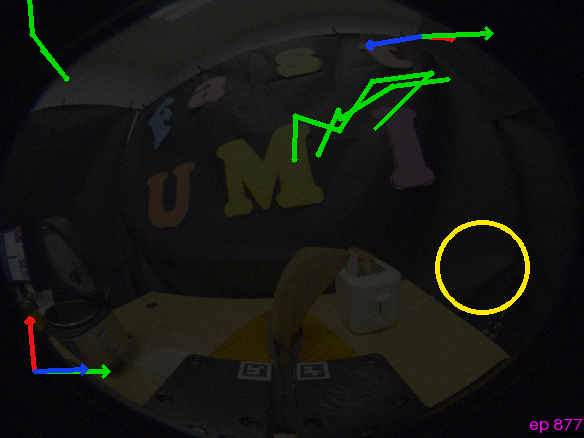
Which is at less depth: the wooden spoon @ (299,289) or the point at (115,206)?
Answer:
The wooden spoon @ (299,289).
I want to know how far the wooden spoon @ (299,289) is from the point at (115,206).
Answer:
50.6 inches.
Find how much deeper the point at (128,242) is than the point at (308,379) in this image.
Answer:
31.2 inches.
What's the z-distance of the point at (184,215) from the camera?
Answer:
28.4 inches.
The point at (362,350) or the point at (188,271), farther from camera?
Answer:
The point at (188,271).
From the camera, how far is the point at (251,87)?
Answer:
24.7 inches.
